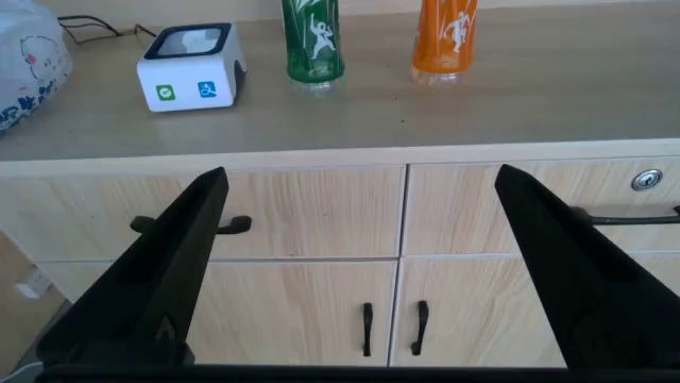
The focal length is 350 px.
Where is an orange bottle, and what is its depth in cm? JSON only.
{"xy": [444, 38], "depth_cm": 36.4}
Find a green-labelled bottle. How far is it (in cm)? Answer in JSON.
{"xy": [313, 39], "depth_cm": 35.5}
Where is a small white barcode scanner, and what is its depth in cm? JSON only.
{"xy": [191, 69], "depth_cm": 35.6}
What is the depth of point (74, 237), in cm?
39.2
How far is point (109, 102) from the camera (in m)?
0.415
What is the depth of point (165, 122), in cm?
36.4
